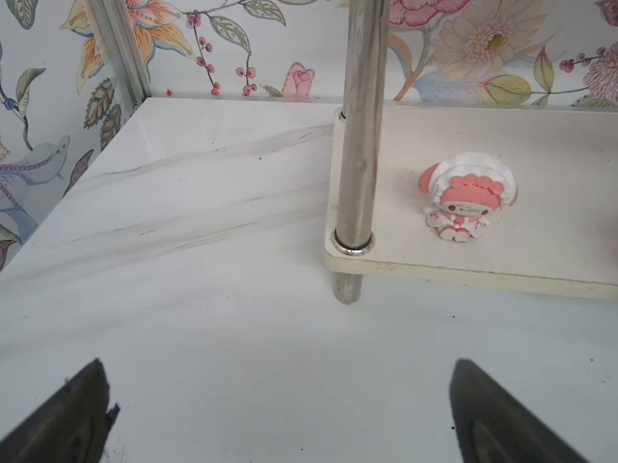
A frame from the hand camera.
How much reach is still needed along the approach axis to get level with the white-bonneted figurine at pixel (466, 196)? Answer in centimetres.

About 14 centimetres

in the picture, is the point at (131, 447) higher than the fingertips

No

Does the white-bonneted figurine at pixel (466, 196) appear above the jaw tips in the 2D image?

Yes

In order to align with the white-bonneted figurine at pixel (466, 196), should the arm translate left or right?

Right

